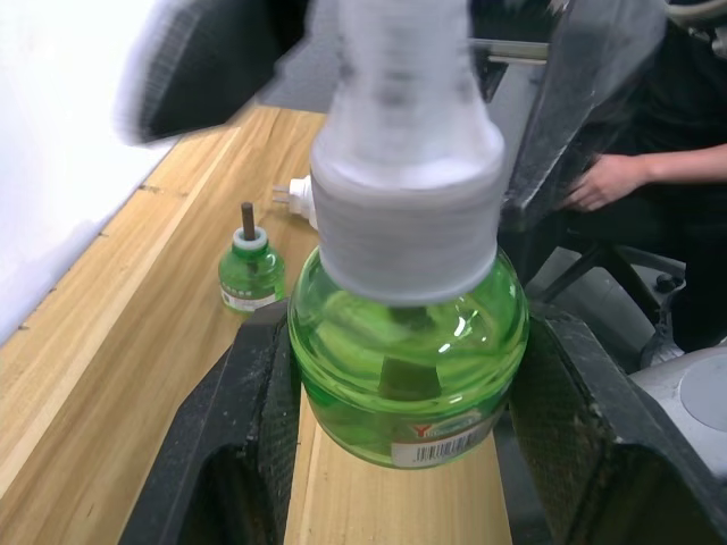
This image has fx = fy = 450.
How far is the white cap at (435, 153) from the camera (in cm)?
5.9
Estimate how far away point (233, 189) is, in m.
0.450
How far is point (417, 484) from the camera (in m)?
0.251
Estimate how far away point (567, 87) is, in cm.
6.7
